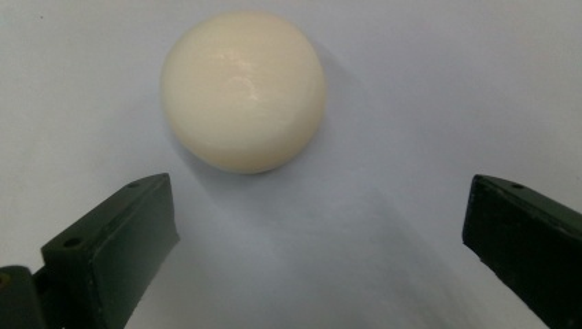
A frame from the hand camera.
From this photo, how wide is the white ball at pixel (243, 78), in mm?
63mm.
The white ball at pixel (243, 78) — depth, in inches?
4.4in.
